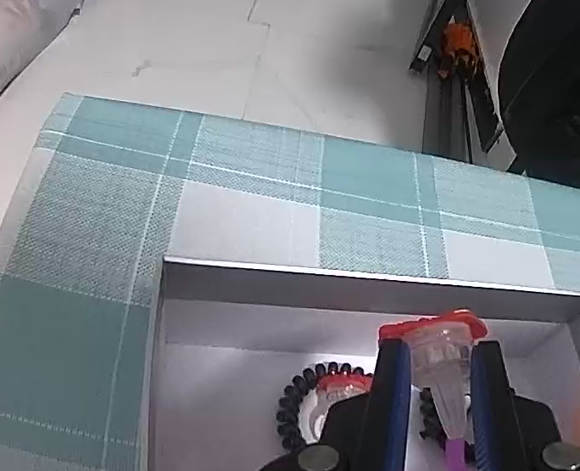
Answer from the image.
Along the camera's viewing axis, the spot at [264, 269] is 17 centimetres out.
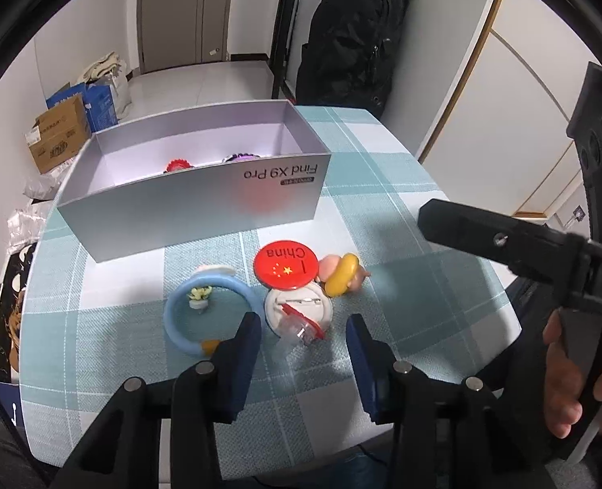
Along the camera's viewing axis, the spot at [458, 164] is 49 centimetres out.
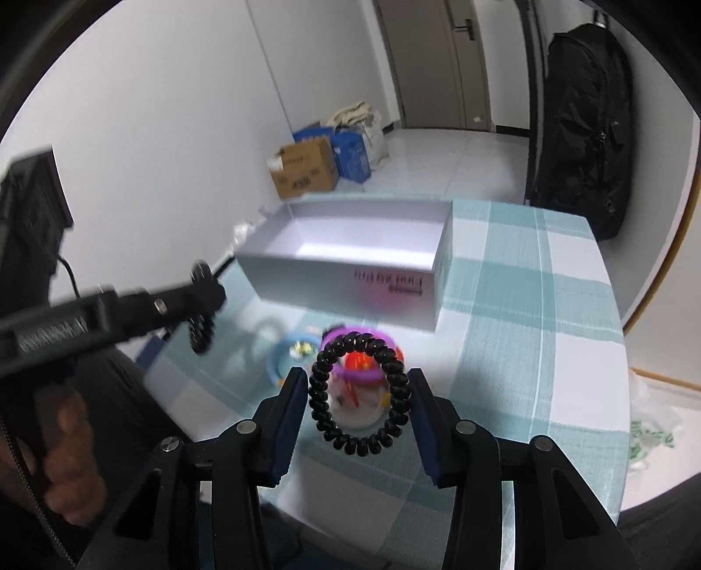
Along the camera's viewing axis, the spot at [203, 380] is 21 centimetres out.
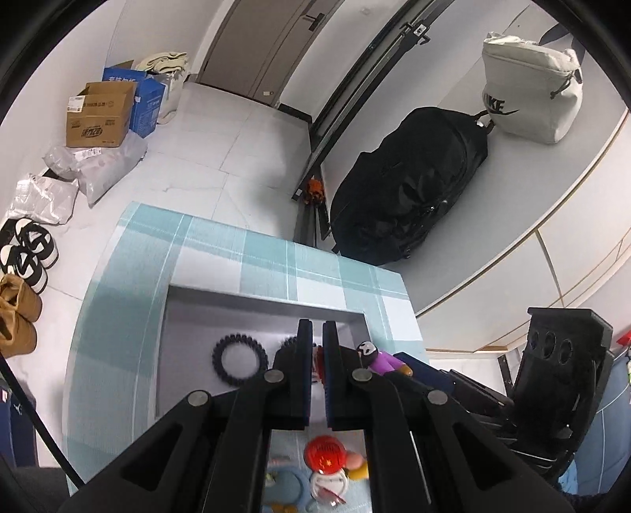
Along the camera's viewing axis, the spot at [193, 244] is 25 centimetres out.
